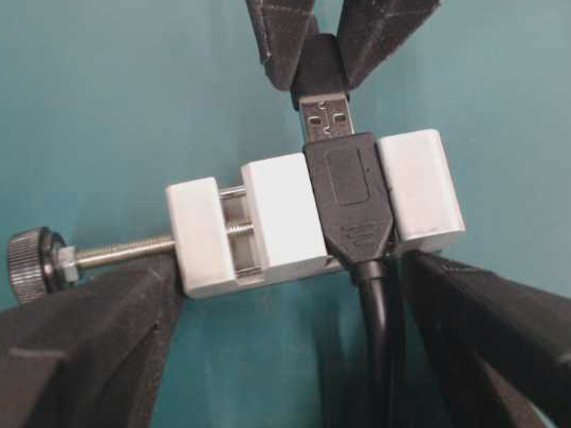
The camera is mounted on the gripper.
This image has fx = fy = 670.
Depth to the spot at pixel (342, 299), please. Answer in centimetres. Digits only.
16.5

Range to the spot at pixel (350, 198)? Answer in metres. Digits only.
0.151

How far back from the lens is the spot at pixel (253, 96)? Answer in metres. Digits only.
0.196

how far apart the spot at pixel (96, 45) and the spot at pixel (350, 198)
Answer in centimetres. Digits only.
10.4

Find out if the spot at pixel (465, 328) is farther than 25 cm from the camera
no

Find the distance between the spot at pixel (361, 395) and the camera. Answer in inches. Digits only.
6.1

